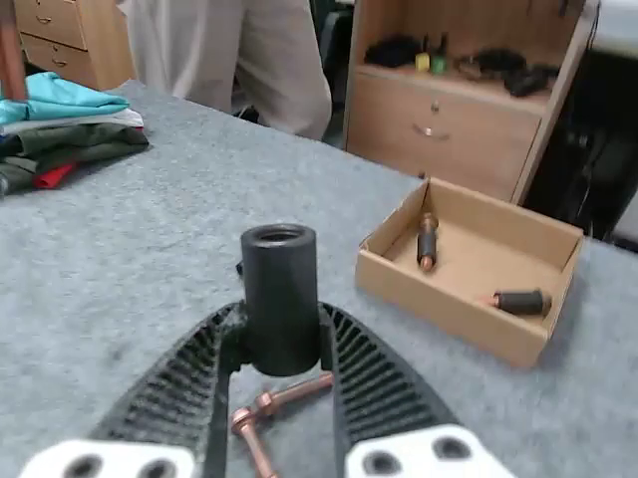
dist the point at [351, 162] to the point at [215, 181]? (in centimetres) 15.2 centimetres
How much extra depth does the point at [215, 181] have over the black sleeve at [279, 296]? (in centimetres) 35.1 centimetres
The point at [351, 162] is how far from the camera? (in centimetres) 51.0 centimetres
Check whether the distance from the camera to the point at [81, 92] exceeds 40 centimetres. Yes
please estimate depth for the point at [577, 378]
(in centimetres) 31.4 centimetres
